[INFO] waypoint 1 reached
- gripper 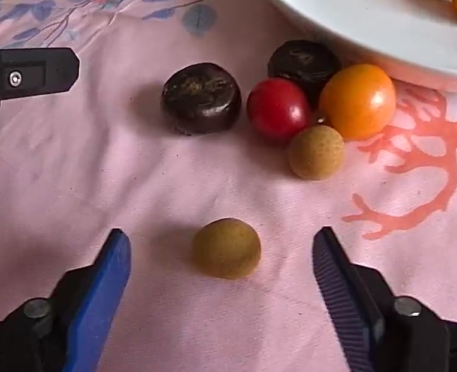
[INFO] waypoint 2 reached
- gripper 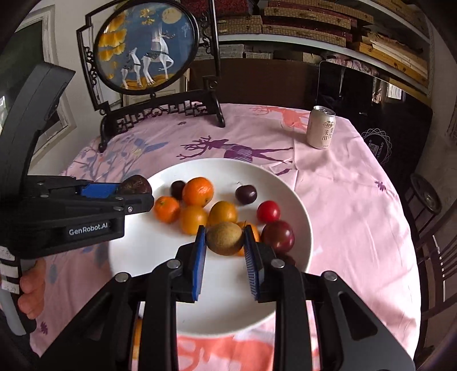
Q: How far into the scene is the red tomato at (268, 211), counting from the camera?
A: Around 21.1 cm
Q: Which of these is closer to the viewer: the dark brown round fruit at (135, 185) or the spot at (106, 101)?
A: The dark brown round fruit at (135, 185)
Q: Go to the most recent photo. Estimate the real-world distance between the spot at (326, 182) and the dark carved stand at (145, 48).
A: Around 53.5 cm
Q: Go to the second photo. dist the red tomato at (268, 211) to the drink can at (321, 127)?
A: Around 24.8 cm
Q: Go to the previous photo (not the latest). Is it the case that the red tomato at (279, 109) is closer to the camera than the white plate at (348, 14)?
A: Yes
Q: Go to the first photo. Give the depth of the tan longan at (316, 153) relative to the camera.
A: Around 15.0 cm
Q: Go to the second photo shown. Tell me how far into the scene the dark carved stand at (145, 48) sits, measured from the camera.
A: Around 32.4 cm
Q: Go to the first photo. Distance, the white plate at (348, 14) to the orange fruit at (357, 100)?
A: Around 10.9 cm
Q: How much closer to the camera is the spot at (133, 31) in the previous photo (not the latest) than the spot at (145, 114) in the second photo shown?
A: 21.9 cm
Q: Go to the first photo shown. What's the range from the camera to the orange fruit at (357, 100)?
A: Around 15.3 cm
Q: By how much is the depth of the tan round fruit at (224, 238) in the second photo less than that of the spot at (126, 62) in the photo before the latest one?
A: 11.9 cm
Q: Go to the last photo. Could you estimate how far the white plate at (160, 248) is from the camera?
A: Around 20.8 cm
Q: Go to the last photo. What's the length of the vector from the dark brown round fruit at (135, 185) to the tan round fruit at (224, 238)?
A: Around 11.6 cm
